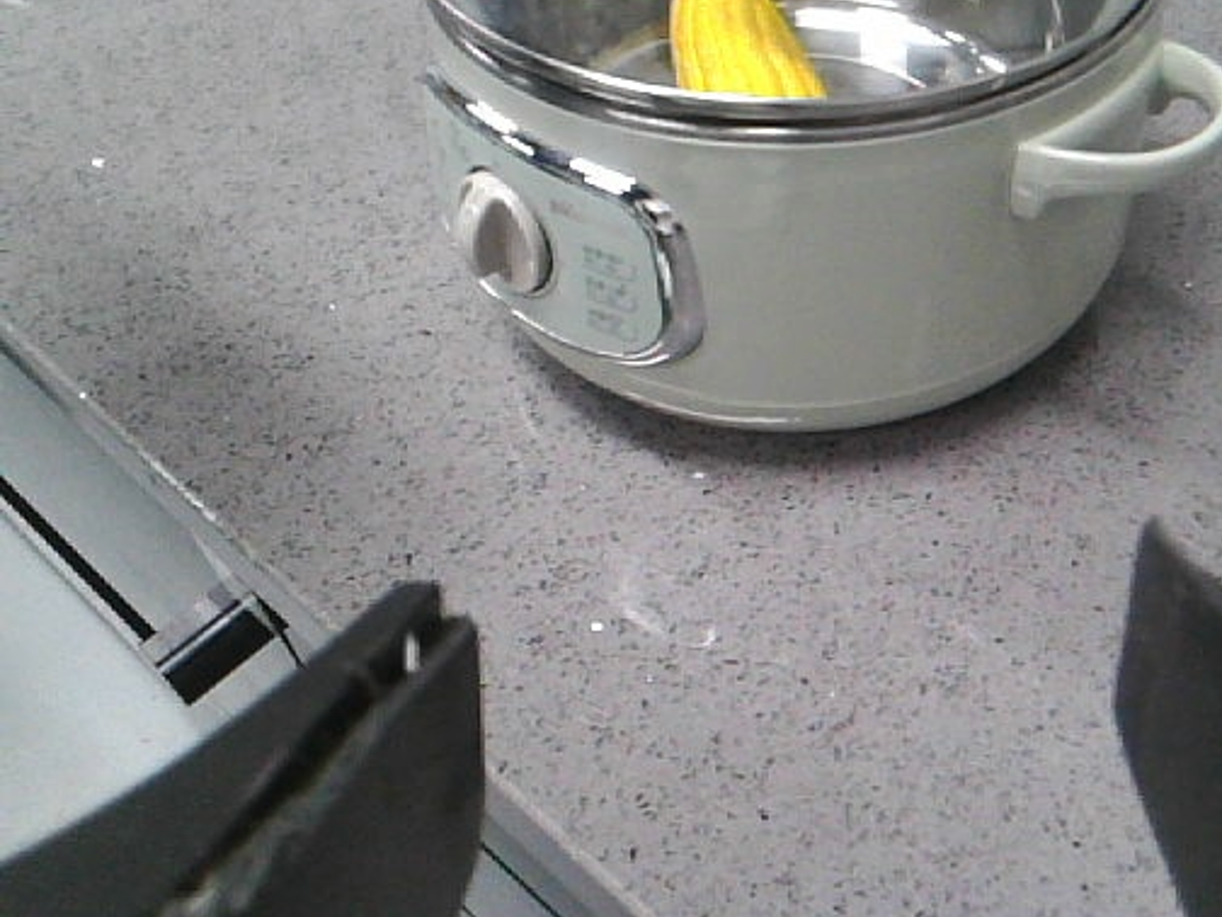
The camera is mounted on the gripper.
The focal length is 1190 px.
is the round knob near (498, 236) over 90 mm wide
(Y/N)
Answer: N
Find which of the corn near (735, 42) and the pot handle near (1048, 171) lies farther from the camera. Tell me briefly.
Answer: The corn is the more distant one.
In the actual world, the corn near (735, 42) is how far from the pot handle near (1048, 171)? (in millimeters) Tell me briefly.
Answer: Looks like 136 mm.
